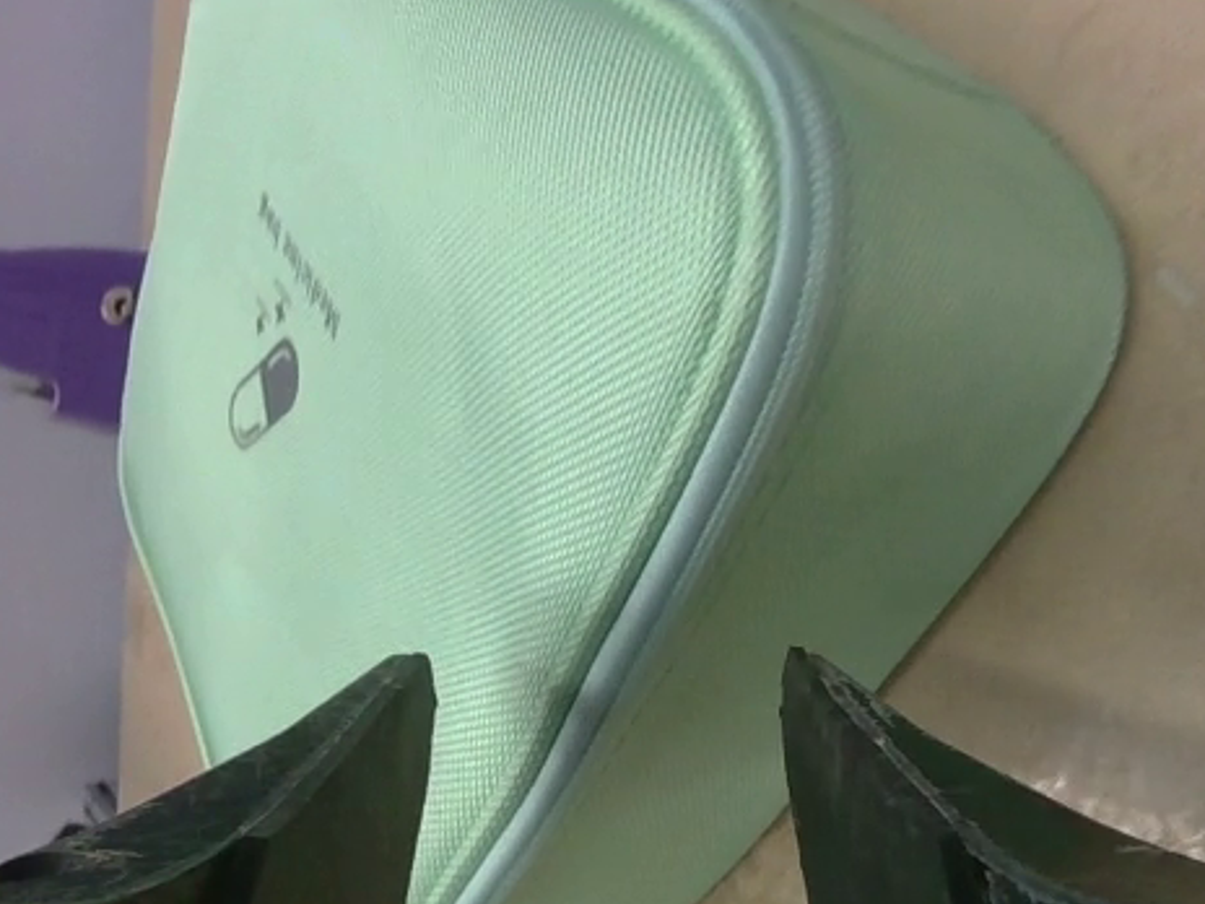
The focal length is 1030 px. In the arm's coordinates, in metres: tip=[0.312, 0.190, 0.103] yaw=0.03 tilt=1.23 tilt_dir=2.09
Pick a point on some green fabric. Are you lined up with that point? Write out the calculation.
Green fabric: pixel (476, 172)
Where the gripper would land, going straight down: (607, 676)
Offset right in the image ~ -0.017 m
Offset up in the image ~ 0.080 m
Image right, in the arm's axes = (cos(yaw), sin(yaw)) = (cos(0.03), sin(0.03)) = (1.000, 0.030)
Image up, in the arm's axes = (-sin(yaw), cos(yaw)) = (-0.030, 1.000)
Move = offset right * image right + offset up * image up = -0.017 * (1.000, 0.030) + 0.080 * (-0.030, 1.000) = (-0.019, 0.079) m
New position = tip + move = (0.312, 0.190) + (-0.019, 0.079) = (0.293, 0.269) m
Distance to move = sqrt((-0.019)**2 + 0.079**2) = 0.081 m
Lined up (within 0.02 m)? 0.081 >= 0.02, so no
